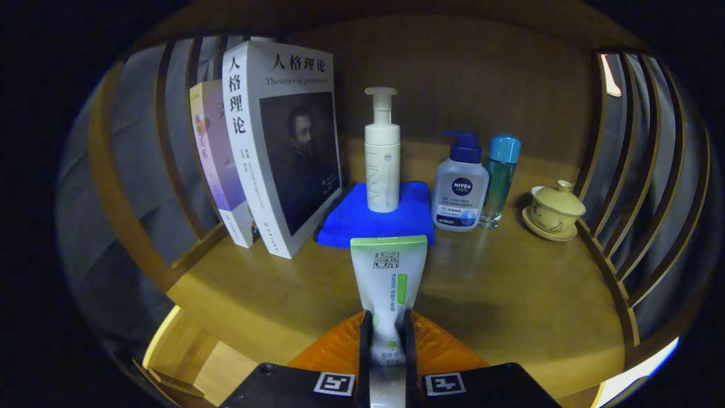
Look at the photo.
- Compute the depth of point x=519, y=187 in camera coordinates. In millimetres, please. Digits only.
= 300
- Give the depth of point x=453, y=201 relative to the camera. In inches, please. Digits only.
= 9.5
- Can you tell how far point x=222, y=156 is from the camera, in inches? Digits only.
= 8.5
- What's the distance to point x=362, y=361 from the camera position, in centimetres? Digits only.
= 7.5
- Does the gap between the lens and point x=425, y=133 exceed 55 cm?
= no
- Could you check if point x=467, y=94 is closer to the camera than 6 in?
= no
